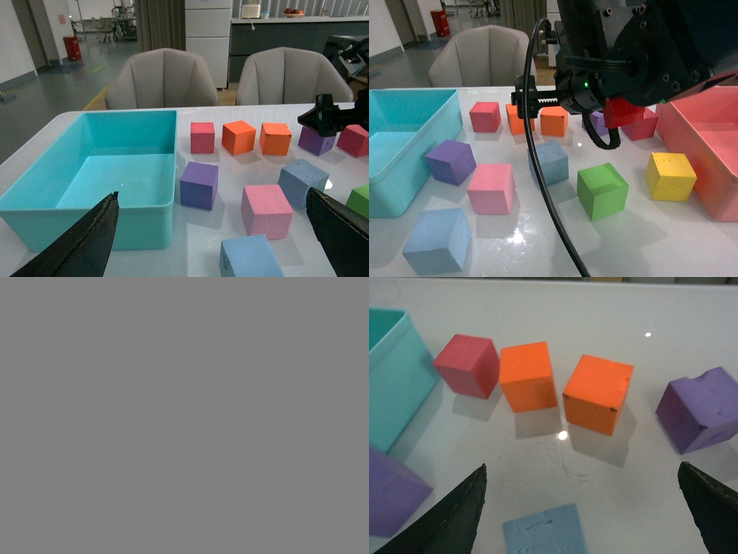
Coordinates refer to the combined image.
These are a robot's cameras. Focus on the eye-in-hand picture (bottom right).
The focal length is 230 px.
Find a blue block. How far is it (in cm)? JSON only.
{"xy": [545, 529], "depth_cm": 17.5}
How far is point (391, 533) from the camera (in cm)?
24.4
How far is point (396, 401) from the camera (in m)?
0.301
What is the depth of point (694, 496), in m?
0.088
